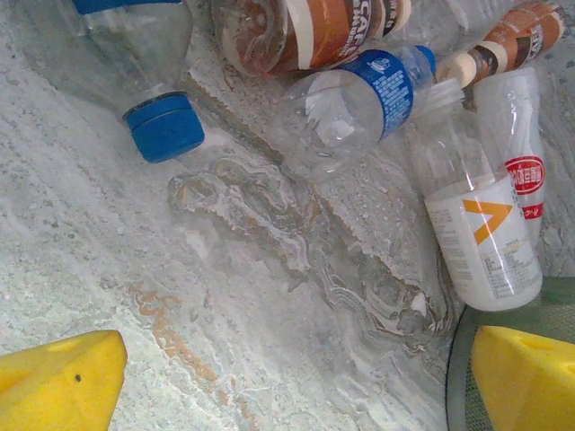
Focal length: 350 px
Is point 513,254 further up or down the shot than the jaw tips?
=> Up.
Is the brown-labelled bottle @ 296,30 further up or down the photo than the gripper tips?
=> Up.
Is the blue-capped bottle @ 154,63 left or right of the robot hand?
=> Left.
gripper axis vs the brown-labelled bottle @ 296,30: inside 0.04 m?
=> No.
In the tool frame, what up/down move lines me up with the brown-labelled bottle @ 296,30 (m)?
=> Up: 0.079 m.
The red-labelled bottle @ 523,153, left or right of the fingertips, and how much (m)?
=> Right: 0.215 m.
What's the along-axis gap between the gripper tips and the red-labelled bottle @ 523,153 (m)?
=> Around 0.258 m.
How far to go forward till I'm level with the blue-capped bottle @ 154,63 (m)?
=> Around 0.093 m.
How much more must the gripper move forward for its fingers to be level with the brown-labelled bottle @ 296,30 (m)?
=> Around 0.122 m.
